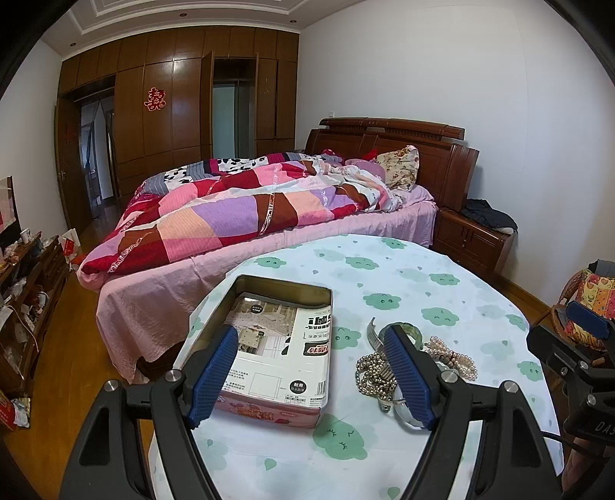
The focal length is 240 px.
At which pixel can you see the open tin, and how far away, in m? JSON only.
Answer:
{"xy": [285, 292], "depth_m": 0.362}

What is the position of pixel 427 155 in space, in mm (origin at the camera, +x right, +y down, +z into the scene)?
(877, -814, 1473)

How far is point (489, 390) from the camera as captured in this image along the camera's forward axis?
59mm

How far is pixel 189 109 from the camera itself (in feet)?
7.42

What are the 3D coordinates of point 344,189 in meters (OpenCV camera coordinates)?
(0.188, -0.414, 1.250)

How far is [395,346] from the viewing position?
0.10 meters

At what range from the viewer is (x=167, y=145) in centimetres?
233.8

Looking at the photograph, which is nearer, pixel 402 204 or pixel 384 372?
pixel 384 372

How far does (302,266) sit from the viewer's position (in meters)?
0.47

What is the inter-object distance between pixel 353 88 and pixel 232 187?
208.1 cm

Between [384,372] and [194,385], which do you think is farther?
[384,372]

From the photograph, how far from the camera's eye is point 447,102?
51.57 inches

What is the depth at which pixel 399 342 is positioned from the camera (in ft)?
0.31

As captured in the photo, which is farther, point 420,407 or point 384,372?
point 384,372

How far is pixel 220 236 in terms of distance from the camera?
2.701 feet

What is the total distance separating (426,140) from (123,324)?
2.13 m

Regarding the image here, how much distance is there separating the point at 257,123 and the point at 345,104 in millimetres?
1258

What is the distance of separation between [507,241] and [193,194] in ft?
5.78
